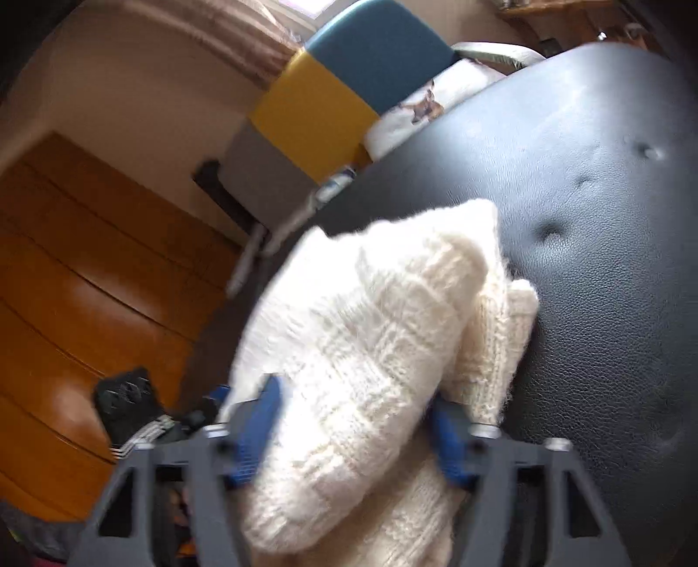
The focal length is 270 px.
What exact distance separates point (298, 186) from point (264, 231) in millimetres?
318

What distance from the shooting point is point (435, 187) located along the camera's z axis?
0.28m

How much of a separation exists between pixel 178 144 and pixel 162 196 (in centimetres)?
43.7

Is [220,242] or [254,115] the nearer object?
[254,115]

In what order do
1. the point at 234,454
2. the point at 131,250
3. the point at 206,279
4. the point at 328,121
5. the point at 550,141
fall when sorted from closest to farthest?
the point at 234,454 → the point at 550,141 → the point at 328,121 → the point at 131,250 → the point at 206,279

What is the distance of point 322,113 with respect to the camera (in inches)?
32.52

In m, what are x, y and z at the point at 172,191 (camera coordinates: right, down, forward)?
(-1.149, -0.756, 1.369)

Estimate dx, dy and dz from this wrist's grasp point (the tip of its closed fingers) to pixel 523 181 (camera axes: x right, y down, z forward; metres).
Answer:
(0.155, -0.149, 0.054)

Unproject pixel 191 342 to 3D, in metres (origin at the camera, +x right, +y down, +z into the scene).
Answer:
(-0.845, 0.188, 1.270)

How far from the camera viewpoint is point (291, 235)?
597mm

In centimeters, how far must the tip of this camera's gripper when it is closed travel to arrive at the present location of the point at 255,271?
66.5

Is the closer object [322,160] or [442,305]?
[442,305]

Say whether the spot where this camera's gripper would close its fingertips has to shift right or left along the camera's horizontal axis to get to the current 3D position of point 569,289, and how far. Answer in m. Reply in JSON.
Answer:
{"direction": "right", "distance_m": 0.136}

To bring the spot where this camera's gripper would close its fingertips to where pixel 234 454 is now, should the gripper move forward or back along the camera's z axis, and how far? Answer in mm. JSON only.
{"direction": "back", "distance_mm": 64}

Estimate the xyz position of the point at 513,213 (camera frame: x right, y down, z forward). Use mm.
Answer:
(136, -78, 182)

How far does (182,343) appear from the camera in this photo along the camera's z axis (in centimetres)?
122.6

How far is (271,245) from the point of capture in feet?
3.47

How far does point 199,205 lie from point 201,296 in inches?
24.28

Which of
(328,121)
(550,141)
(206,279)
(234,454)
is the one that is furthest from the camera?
(206,279)

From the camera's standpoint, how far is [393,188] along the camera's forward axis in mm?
349

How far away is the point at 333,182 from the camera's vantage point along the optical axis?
0.91 m

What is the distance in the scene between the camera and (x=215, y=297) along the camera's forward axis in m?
1.49

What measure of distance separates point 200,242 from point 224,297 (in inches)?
16.57

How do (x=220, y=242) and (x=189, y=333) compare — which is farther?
(x=220, y=242)

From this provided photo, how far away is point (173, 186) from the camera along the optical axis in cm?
133.7

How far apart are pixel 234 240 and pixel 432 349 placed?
1900 millimetres

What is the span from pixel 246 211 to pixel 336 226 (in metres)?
1.06
